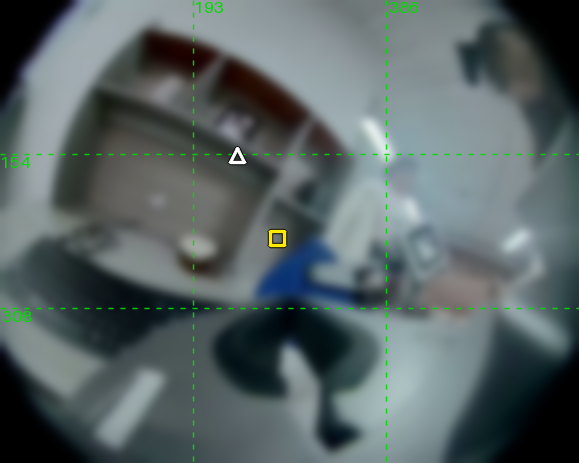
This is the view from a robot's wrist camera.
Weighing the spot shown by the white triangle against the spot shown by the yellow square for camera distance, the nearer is the spot shown by the white triangle.
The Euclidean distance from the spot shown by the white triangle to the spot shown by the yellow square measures 13 in.
